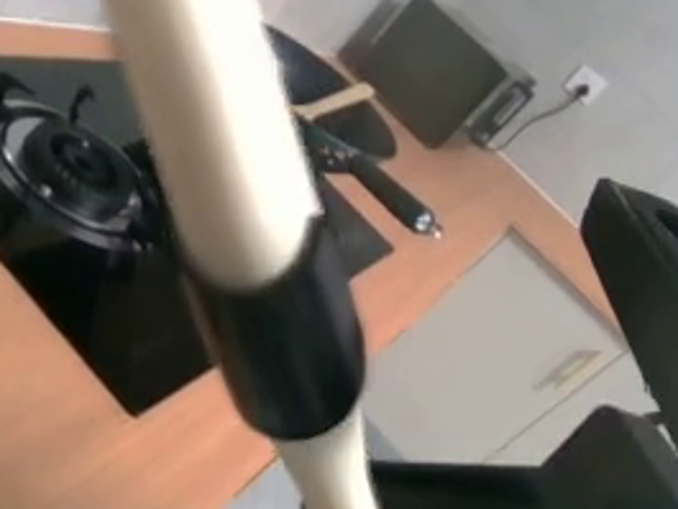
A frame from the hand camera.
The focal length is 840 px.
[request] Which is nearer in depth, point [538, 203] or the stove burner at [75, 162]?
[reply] The stove burner at [75, 162]
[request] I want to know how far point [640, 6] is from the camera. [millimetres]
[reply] 1912 mm
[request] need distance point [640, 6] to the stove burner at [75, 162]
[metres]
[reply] 1.537 m
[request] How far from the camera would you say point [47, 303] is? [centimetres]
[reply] 64.0 cm
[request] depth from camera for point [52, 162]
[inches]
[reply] 28.0 in
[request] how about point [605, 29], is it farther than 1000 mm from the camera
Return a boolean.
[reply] True
